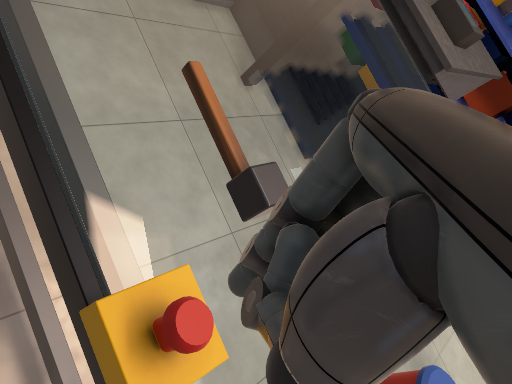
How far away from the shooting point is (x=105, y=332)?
1.162 ft

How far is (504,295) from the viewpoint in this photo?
6.2cm

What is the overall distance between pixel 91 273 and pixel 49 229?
0.068 meters

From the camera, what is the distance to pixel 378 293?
85 mm

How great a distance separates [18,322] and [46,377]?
0.163m

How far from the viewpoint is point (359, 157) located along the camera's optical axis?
0.121 m

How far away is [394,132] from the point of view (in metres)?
0.106

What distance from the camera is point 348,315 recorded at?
3.51 inches

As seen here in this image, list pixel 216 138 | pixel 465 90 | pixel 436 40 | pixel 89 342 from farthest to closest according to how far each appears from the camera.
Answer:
pixel 465 90 > pixel 436 40 > pixel 216 138 > pixel 89 342

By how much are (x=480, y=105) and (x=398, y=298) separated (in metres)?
3.374

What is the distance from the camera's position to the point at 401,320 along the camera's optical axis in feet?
0.278

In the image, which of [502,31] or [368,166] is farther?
[502,31]

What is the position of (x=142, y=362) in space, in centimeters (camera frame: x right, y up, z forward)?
(-10.4, -15.6, 36.1)

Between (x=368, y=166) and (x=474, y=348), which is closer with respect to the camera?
(x=474, y=348)

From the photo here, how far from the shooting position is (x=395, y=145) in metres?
0.103

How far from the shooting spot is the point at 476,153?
0.081m

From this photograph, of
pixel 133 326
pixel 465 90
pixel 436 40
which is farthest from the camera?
pixel 465 90

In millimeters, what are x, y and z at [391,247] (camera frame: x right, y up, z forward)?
(29, -12, 86)

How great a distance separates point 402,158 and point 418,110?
0.057ft

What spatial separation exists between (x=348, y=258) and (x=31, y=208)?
1.473 ft

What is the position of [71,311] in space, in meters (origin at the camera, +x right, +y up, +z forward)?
(-0.198, -0.128, 0.423)

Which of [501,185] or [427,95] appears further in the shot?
[427,95]

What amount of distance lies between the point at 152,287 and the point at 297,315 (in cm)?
32.5
